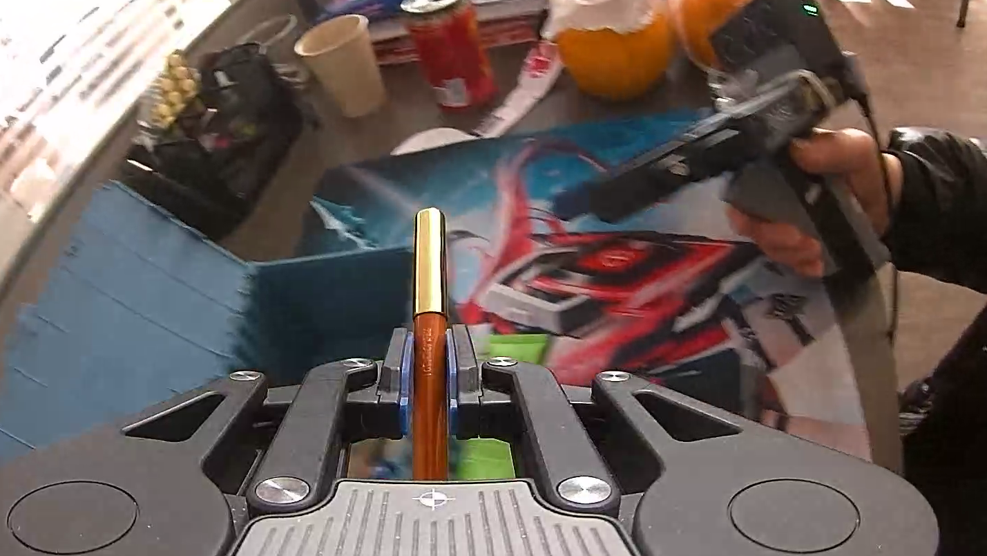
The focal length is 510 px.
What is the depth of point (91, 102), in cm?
41.0
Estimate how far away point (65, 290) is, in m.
0.196
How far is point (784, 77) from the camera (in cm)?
20.9
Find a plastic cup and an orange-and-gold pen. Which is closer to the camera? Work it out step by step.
Plastic cup: pixel (336, 47), depth ≈ 46.8 cm
Orange-and-gold pen: pixel (428, 309), depth ≈ 12.8 cm
Compare the depths: 12.8 < 46.8
Closer: orange-and-gold pen
